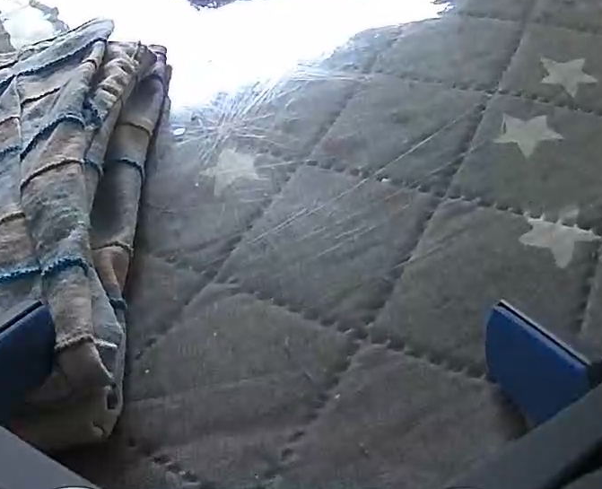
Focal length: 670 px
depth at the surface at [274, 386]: 16.4 centimetres
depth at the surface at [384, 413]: 15.3 centimetres
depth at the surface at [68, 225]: 17.0 centimetres
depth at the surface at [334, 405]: 15.7 centimetres
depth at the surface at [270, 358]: 17.0 centimetres
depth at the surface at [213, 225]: 21.0 centimetres
